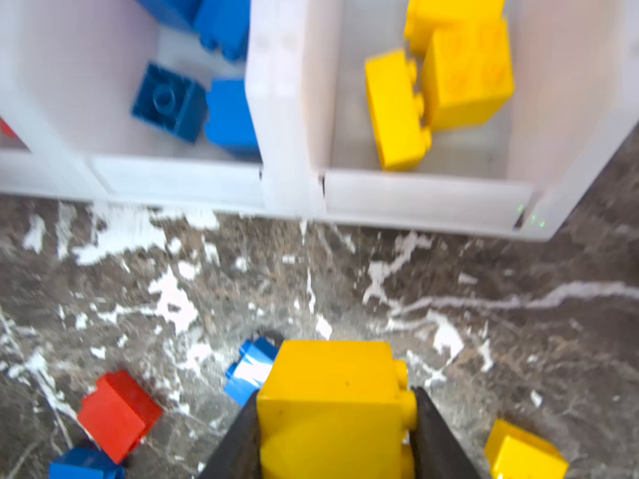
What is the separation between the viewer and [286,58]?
10.6cm

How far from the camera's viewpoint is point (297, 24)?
4.15 inches

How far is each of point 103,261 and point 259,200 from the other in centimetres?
13.4

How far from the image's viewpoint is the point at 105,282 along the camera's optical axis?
0.215 m

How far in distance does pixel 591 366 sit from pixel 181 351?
24.0 cm

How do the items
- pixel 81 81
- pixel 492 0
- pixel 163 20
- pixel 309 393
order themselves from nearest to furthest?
pixel 309 393 → pixel 492 0 → pixel 81 81 → pixel 163 20

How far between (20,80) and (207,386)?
173mm

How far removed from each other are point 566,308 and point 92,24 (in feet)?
0.935

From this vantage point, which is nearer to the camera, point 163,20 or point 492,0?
point 492,0

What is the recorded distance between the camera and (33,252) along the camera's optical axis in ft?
0.741

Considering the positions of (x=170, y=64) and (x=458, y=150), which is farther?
(x=170, y=64)

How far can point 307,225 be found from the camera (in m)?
0.187

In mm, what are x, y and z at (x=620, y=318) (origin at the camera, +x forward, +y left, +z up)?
(155, -161, -39)

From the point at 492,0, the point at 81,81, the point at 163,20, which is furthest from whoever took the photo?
the point at 163,20

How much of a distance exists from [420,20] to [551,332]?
168mm

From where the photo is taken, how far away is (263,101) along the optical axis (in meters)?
0.111

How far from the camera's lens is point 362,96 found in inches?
6.96

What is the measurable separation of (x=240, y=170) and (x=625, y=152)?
20.2 cm

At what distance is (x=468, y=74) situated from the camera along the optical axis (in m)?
0.129

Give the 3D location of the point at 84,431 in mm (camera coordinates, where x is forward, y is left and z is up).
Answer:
(220, 159, -122)

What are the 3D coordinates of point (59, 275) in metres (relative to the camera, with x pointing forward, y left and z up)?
(0.222, 0.179, -0.023)

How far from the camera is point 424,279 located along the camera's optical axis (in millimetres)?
174

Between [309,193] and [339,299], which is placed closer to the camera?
[309,193]
